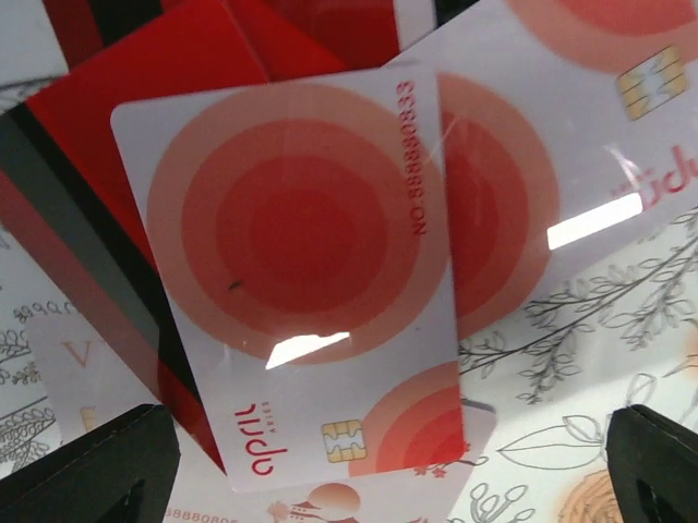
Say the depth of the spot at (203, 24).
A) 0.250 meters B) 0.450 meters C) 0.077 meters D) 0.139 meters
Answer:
C
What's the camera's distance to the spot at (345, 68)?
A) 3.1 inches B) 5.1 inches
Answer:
A
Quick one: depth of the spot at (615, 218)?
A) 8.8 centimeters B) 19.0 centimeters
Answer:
A
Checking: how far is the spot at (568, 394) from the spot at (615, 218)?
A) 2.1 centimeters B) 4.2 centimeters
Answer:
B
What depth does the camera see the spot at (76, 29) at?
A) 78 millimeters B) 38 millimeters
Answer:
A
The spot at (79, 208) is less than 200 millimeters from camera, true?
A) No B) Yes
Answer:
B
